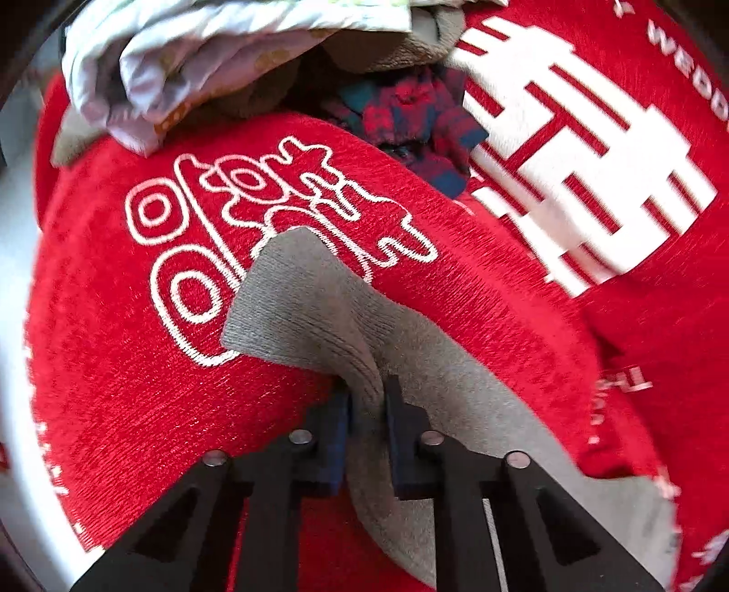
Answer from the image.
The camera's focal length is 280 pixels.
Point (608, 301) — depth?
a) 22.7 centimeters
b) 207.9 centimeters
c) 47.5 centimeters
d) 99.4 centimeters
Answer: a) 22.7 centimeters
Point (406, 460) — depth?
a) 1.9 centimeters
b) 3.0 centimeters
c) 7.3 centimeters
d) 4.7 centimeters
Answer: c) 7.3 centimeters
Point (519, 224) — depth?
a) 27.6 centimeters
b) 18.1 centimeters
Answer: a) 27.6 centimeters
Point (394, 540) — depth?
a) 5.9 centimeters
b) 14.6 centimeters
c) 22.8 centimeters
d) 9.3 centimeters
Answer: d) 9.3 centimeters
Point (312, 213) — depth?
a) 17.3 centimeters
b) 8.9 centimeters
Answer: a) 17.3 centimeters
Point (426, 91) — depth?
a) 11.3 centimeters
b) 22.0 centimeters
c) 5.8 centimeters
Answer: b) 22.0 centimeters
